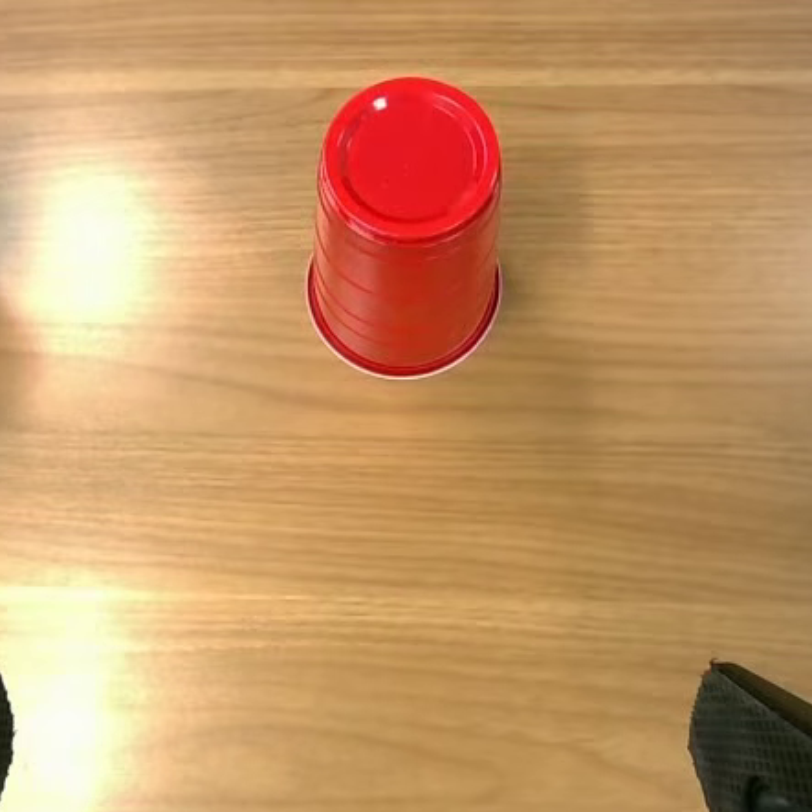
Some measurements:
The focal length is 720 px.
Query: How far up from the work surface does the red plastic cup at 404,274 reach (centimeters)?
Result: Approx. 11.5 cm.
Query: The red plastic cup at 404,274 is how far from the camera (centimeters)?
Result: Approx. 26.0 cm.
